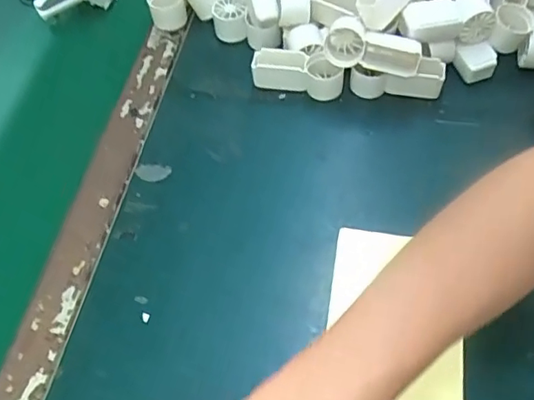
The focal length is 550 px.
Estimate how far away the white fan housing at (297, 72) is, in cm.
55.5
